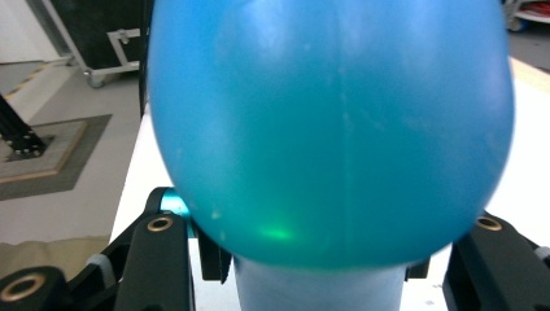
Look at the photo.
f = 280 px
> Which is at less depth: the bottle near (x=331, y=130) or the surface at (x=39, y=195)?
the bottle near (x=331, y=130)
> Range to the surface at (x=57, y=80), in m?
~2.19m
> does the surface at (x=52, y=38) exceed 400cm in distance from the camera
no
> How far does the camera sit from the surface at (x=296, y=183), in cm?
~5cm
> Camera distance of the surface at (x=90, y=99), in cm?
~192cm
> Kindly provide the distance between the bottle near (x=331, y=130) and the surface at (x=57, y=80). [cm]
~280cm
